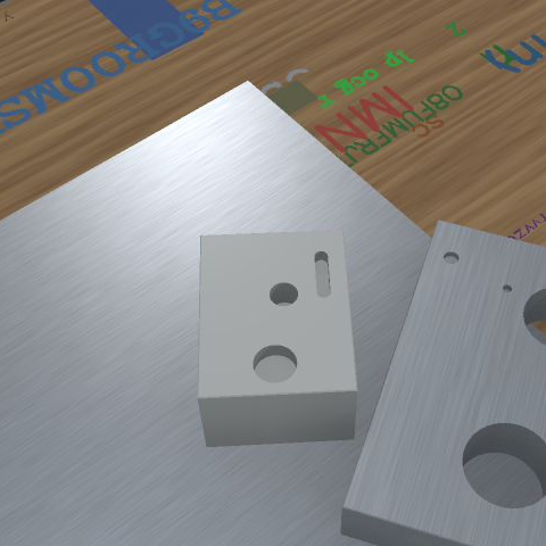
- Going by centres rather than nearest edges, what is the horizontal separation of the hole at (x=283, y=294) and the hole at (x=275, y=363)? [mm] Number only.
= 36
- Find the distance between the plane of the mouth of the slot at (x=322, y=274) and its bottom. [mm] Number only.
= 7
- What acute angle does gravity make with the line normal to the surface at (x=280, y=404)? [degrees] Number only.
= 90
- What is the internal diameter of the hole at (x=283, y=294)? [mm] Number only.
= 13
